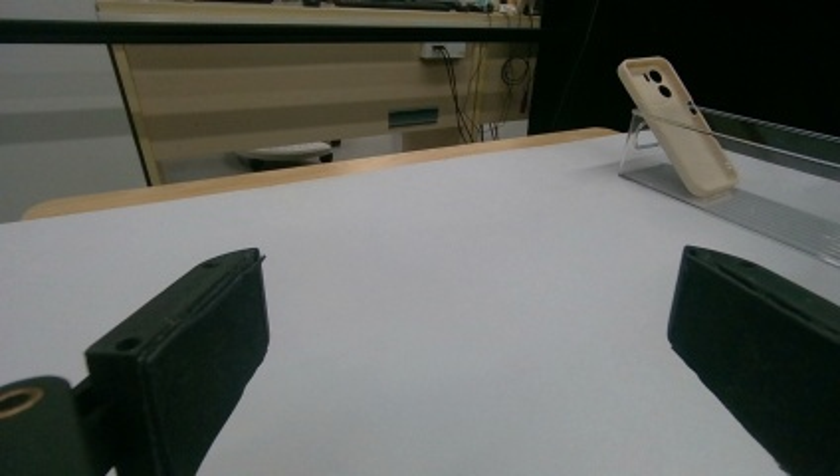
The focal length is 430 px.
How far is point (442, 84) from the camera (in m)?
1.63
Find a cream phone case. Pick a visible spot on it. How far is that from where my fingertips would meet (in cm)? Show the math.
Where the fingertips would meet: at (457, 266), depth ≈ 11.4 cm
Cream phone case: at (704, 167), depth ≈ 44.7 cm
Ahead = object depth - fingertip depth = 44.7 - 11.4 = 33.3 cm
Right of the fingertips ≈ 28.7 cm
Down from the fingertips ≈ -8.1 cm
Distance = √(ahead² + right² + down²) = √(33.3² + 28.7² + (-8.1)²) = 44.7 cm
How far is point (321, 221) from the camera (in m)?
0.36
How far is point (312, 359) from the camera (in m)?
0.23
